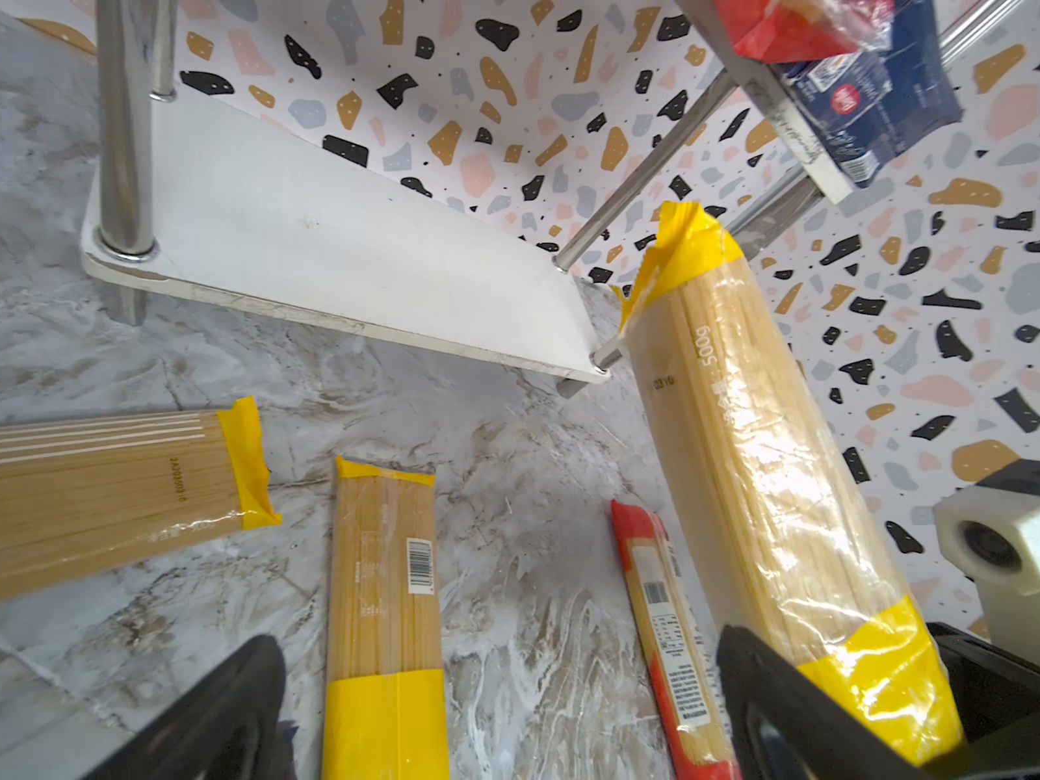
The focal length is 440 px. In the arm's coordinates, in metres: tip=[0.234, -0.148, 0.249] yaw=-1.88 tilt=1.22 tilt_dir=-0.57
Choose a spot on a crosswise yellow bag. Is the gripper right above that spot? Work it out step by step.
Crosswise yellow bag: pixel (63, 486)
Where the gripper would land: (252, 739)
Gap right in the image ≈ -0.130 m
Gap up in the image ≈ 0.097 m
Image right, in the arm's axes = (cos(yaw), sin(yaw)) = (cos(-1.88), sin(-1.88)) = (-0.304, -0.953)
Image up, in the arm's axes = (-sin(yaw), cos(yaw)) = (0.953, -0.304)
Move = gap right × image right + gap up × image up = -0.130 × (-0.304, -0.953) + 0.097 × (0.953, -0.304) = (0.132, 0.094) m
Target = tip + move = (0.234, -0.148) + (0.132, 0.094) = (0.366, -0.054) m
Distance to move = √(0.132² + 0.094²) = 0.162 m
Lined up (within 0.02 m)? 0.162 ≥ 0.02, so no
